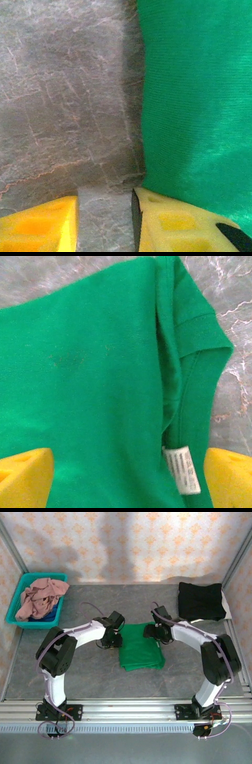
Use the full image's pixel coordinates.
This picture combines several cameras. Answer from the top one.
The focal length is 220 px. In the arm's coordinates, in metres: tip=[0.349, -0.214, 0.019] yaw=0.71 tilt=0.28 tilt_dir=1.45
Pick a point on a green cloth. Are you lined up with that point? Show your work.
Green cloth: at (211, 91)
Spot straight below the gripper: (102, 193)
Gap right in the picture ≈ 0.034 m
Gap up in the picture ≈ 0.047 m
Picture right, in the arm's axes = (cos(yaw), sin(yaw)) = (cos(0.71), sin(0.71)) = (0.758, 0.652)
Picture up, in the arm's axes = (-sin(yaw), cos(yaw)) = (-0.652, 0.758)
Move = gap right × picture right + gap up × picture up = 0.034 × (0.758, 0.652) + 0.047 × (-0.652, 0.758) = (-0.005, 0.058) m
Goal = tip + move = (0.349, -0.214) + (-0.005, 0.058) = (0.344, -0.156) m
Distance to move = √((-0.005)² + 0.058²) = 0.058 m
Lined up (within 0.02 m)? 0.058 ≥ 0.02, so no
